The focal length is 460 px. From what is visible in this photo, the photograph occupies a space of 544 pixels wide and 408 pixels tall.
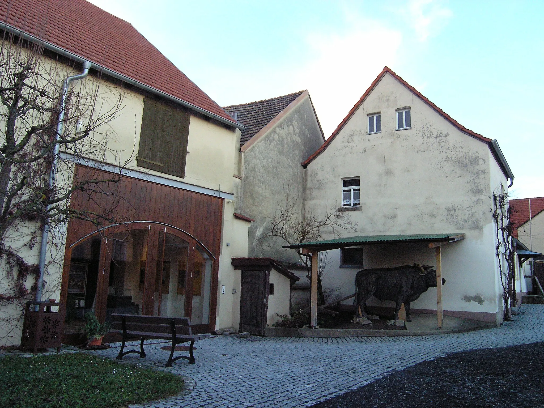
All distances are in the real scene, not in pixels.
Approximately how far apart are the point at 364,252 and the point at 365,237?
4.20 feet

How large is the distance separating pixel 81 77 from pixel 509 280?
17073mm

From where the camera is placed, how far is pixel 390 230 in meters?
17.3

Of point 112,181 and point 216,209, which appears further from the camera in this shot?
point 216,209

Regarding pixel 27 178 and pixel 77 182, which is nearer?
pixel 27 178

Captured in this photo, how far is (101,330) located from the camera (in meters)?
9.70

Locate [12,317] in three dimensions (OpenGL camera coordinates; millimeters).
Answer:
(-4876, -2135, -8672)

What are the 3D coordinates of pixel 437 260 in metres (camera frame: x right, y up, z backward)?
(4.79, -1.64, -13.33)

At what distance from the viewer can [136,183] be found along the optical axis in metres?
11.2

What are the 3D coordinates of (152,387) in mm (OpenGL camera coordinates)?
(-1578, -2426, -6109)

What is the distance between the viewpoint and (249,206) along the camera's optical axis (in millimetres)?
15578

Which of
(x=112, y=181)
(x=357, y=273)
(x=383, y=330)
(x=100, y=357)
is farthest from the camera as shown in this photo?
(x=357, y=273)

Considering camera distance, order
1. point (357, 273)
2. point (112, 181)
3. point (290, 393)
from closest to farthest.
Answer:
point (290, 393)
point (112, 181)
point (357, 273)

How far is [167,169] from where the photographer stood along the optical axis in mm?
12070

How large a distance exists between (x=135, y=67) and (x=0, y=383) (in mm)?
8910

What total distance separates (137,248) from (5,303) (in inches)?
125

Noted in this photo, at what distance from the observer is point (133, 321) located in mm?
8602

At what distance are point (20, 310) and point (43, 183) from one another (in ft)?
8.71

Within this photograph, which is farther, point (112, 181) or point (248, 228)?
point (248, 228)

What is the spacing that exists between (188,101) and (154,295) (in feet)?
17.5

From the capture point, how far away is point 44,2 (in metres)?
12.3

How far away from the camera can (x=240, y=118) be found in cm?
1866

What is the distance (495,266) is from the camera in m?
15.3
